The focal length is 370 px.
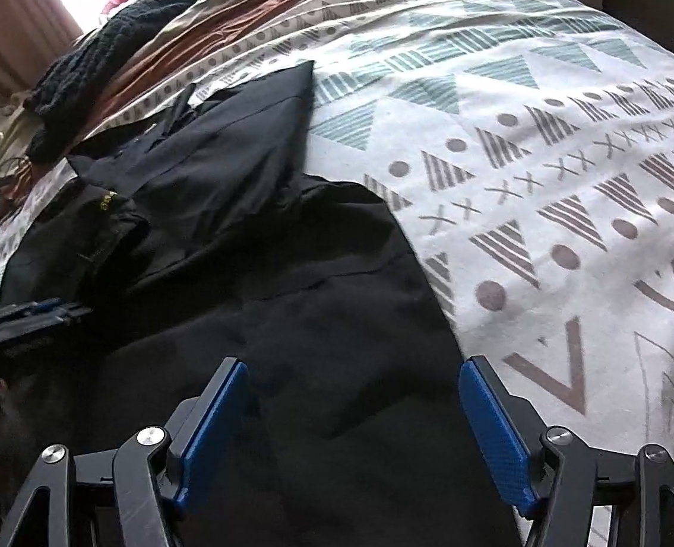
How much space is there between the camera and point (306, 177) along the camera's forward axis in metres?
0.24

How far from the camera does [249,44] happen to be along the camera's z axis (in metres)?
0.50

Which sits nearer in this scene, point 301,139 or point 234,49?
point 301,139

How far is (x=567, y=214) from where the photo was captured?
174mm

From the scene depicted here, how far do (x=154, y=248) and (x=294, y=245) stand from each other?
0.13m

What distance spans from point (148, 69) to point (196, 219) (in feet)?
1.95

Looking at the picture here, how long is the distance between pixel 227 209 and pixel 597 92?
0.31m

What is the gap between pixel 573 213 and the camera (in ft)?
0.57

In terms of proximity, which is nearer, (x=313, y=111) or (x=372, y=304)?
(x=372, y=304)

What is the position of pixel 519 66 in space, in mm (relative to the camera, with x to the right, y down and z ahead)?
(170, -196, 272)

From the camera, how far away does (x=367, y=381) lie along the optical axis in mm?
153

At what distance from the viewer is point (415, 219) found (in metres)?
0.21

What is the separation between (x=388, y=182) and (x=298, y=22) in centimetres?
42.8

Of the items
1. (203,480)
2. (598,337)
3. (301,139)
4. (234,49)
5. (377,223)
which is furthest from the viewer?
(234,49)

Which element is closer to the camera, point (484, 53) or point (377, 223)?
point (377, 223)

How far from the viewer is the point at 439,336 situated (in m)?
0.15

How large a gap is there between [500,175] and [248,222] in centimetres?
16.4

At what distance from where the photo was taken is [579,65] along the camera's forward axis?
0.822 ft

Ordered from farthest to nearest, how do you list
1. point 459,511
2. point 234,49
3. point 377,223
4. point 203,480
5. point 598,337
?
point 234,49 → point 377,223 → point 598,337 → point 459,511 → point 203,480

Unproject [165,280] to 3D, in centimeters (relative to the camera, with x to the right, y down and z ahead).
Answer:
(-12.3, 0.6, 24.1)

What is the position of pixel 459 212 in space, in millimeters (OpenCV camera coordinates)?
(72, -36, 205)

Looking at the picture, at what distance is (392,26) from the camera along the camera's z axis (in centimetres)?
38.8

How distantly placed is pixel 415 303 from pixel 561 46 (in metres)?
0.34
